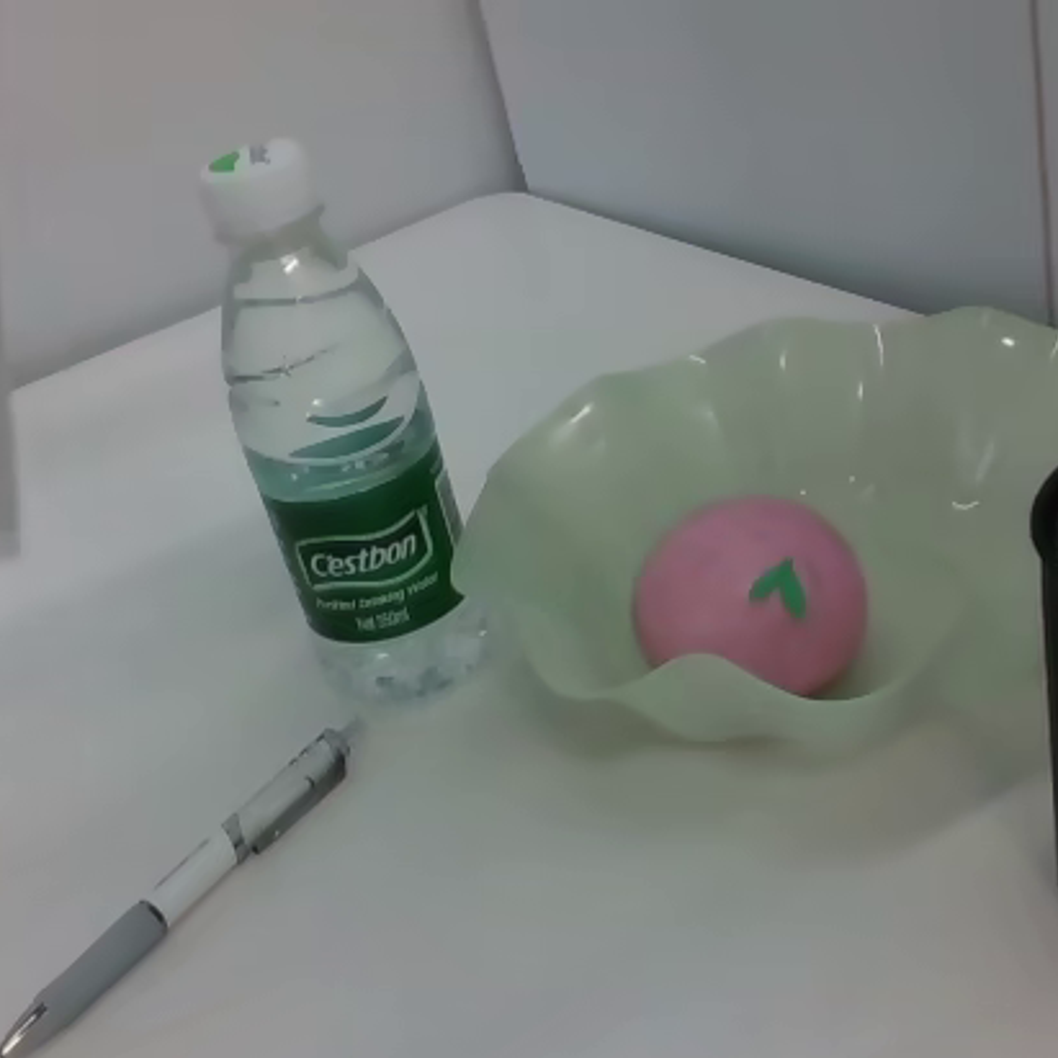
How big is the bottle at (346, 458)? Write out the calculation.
True span ≈ 17.7 cm
Edges: (236, 153), (432, 692)
Span in pixels = √((432 - 236)² + (692 - 153)²) = 574 px
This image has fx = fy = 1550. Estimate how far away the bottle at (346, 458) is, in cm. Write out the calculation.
Distance from the camera = focal length × true span / span in pixels = 1550 × 17.7 / 574 = 47.8 cm
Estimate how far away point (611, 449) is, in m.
0.537
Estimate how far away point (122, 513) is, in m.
0.689
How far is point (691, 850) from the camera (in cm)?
42.3
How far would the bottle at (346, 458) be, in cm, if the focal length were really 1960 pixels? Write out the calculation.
Distance from the camera = focal length × true span / span in pixels = 1960 × 17.7 / 574 = 60.4 cm
